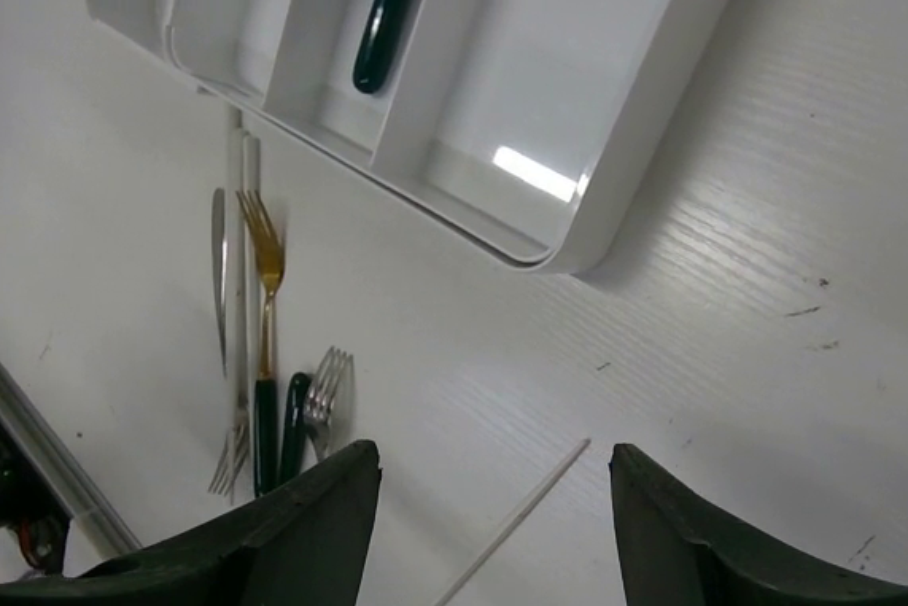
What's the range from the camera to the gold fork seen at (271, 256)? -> 36.9 cm
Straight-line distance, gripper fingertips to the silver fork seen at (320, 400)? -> 23.6 cm
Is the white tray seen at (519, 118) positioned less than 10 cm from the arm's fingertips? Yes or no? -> No
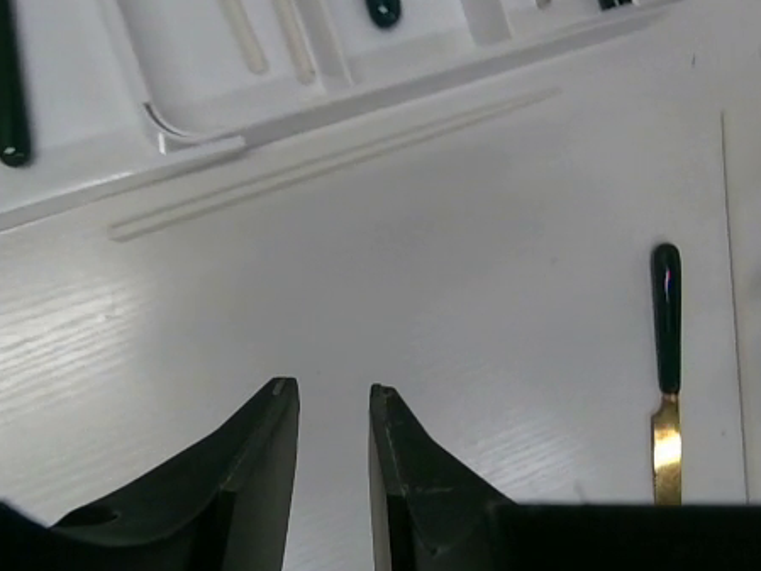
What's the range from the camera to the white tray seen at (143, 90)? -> 24.8 cm
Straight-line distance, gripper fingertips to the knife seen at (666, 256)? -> 27.4 cm
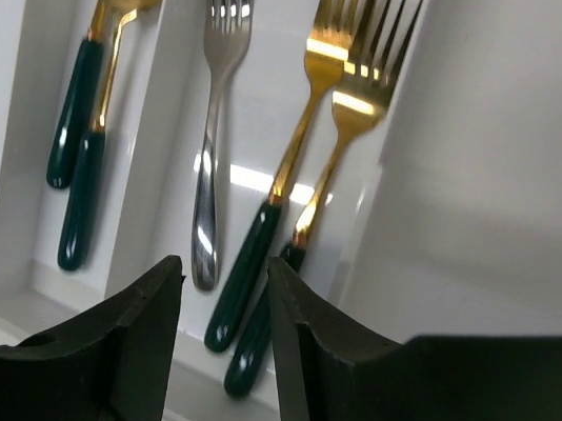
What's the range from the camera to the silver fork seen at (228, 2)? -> 19.0 cm
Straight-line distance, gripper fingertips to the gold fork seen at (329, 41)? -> 10.4 cm
